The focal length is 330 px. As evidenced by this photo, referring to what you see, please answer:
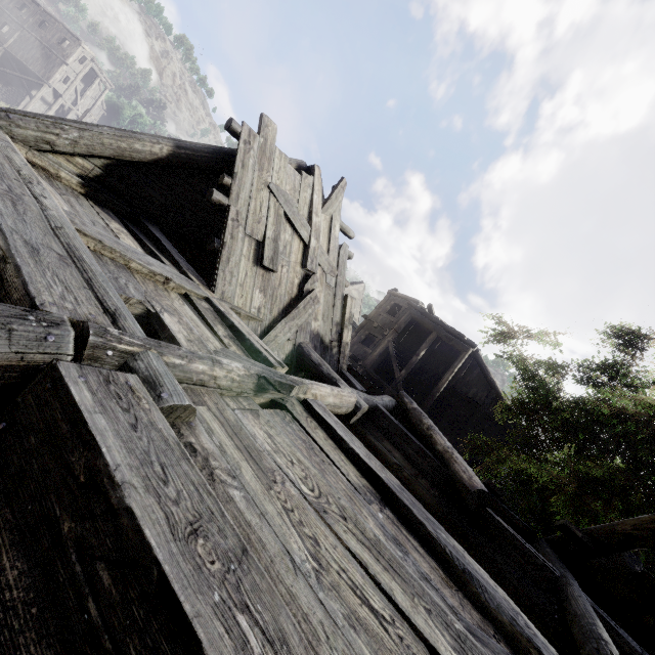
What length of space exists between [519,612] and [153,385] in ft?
11.1

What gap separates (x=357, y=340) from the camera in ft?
76.9

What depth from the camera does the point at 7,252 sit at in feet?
5.99

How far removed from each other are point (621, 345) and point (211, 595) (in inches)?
584

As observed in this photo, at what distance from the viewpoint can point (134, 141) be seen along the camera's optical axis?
16.4 ft

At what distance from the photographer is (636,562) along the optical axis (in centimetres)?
542

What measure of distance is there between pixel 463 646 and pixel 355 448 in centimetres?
167

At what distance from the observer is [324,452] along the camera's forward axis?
2957 millimetres

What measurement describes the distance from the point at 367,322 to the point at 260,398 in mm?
20914

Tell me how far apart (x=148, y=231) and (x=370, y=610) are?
5.79 meters

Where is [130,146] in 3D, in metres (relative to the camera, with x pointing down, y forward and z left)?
(-2.75, 4.98, 3.00)

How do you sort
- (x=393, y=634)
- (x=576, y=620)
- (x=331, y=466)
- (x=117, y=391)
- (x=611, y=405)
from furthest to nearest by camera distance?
1. (x=611, y=405)
2. (x=576, y=620)
3. (x=331, y=466)
4. (x=393, y=634)
5. (x=117, y=391)

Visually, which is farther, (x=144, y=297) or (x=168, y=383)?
(x=144, y=297)

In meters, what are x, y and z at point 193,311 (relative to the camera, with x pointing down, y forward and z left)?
(-0.20, 4.09, 1.67)

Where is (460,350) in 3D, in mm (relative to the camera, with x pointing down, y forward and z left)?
(1467, 20859, -8442)

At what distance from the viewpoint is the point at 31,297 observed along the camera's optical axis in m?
1.57

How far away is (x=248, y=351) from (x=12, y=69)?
173ft

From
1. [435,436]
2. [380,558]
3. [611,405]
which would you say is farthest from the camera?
[611,405]

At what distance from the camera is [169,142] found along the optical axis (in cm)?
538

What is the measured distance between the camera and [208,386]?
2395 mm

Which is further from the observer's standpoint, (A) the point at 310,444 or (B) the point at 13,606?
(A) the point at 310,444

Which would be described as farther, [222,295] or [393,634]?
[222,295]

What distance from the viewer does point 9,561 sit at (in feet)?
3.60
